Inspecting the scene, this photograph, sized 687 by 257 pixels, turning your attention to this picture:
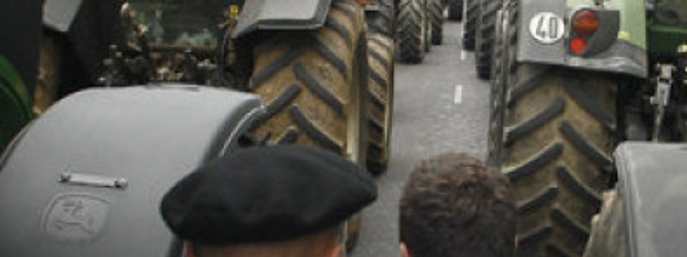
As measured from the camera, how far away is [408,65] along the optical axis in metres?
14.0

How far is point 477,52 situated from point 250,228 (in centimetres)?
1066

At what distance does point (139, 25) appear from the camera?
589 centimetres

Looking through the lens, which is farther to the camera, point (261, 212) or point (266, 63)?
point (266, 63)

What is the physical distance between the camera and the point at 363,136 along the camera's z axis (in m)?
6.58

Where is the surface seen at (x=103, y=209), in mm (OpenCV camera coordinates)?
(-540, 181, 2368)

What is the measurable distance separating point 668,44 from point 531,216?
1.41 metres

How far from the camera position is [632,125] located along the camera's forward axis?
15.9ft

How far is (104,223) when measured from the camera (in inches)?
92.2

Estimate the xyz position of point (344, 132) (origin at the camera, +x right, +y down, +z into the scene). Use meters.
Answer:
(0.01, 0.02, 5.31)

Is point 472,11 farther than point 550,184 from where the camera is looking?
Yes

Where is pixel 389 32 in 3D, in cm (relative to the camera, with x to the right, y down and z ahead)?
(51, -106, 1095)

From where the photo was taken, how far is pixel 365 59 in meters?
6.66

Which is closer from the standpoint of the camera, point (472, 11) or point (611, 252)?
point (611, 252)

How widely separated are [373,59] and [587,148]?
3.05m

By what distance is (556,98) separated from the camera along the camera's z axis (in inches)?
178

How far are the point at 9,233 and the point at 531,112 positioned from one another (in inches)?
108

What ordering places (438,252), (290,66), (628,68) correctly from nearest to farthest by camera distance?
(438,252)
(628,68)
(290,66)

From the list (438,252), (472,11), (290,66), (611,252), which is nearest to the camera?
(438,252)

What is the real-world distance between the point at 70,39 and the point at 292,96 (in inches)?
53.7

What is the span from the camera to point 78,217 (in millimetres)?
2367

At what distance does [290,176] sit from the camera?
137 centimetres

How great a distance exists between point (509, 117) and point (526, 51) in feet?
1.05
